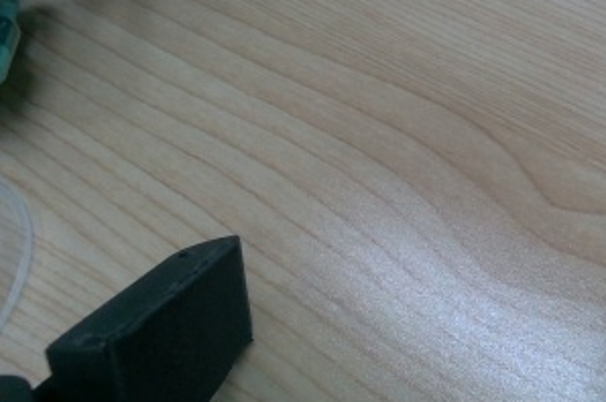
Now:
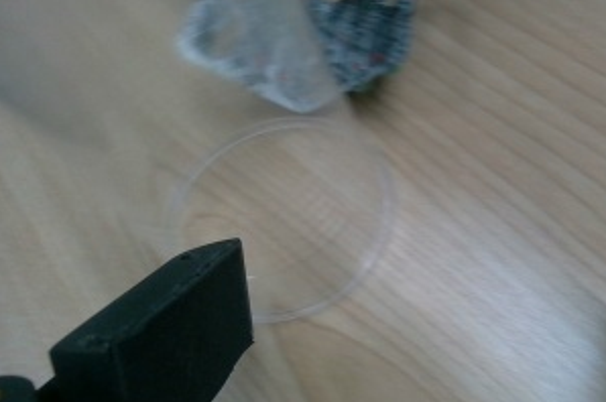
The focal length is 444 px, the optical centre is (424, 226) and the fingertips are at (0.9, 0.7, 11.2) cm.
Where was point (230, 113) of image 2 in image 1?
out of view
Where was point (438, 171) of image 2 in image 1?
[87, 191]
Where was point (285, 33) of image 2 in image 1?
out of view
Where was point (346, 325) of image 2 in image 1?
out of view
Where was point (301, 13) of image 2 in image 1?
out of view
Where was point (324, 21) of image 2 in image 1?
out of view
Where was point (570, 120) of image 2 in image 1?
[255, 104]
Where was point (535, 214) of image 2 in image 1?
[203, 222]
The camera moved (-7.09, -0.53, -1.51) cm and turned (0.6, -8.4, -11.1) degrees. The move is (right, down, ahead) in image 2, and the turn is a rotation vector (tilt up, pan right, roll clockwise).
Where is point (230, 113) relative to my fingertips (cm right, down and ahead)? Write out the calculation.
In image 1: out of view, so can't triangulate
Depth by eye ≈ 15.7 cm
Right of the camera = (x − centre x) × depth / focal length = (230 − 424) × 15.7 / 444 = -6.9 cm
Down from the camera = (y − centre y) × depth / focal length = (113 − 226) × 15.7 / 444 = -4.0 cm
Offset = (right, down, depth) − fingertips = (-6.9, -4.0, 15.7) − (0.9, 0.7, 11.2) = (-7.8, -4.7, 4.5) cm
Is that point where the fingertips would close? no
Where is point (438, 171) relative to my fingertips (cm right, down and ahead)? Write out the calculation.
In image 1: (87, 191)
Lens distortion: small
With the camera's turn undone = (87, 191) rotated by (-0.6, 8.4, 11.1) degrees = (191, 146)
Disparity in x = 191 − 438 = -247 px
Pixels from centre = 191 − 424 = -233 px
Depth = (focal length × move right − pixels from centre × move ahead) / disparity = (444 × (-7.09) − (-233) × (-1.51)) / (-247) = (-3147.96 − 351.83) / (-247) = -3499.79 / (-247) = 14.2 cm
Right of the camera = (x − centre x) × depth / focal length = (438 − 424) × 14.2 / 444 = 0.4 cm
Down from the camera = (y − centre y) × depth / focal length = (171 − 226) × 14.2 / 444 = -1.8 cm
Offset = (right, down, depth) − fingertips = (0.4, -1.8, 14.2) − (0.9, 0.7, 11.2) = (-0.5, -2.5, 3.0) cm
Is that point where the fingertips would close? no
